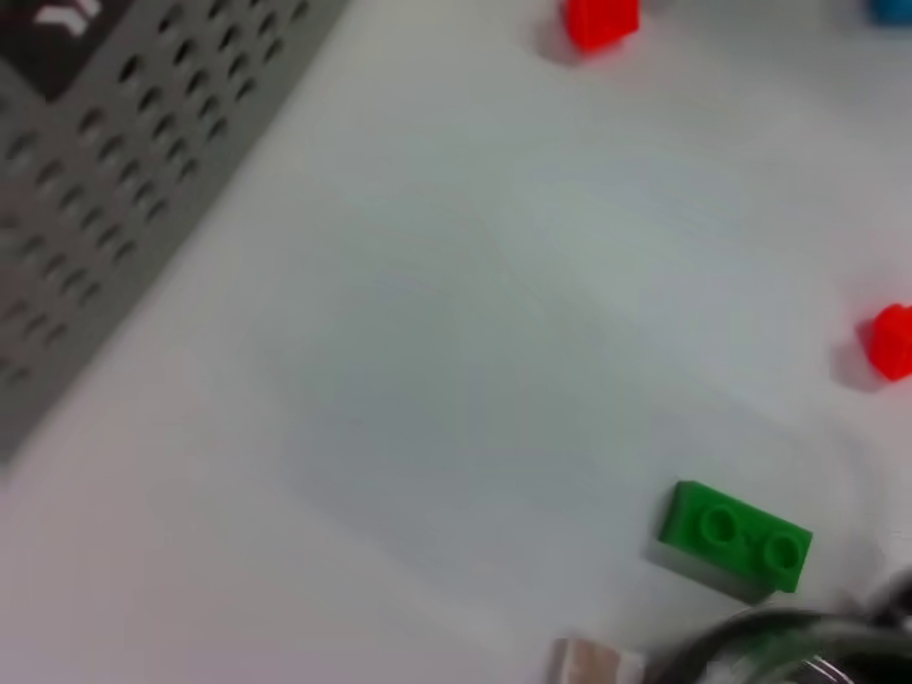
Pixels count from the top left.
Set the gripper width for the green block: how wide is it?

About 16 mm.

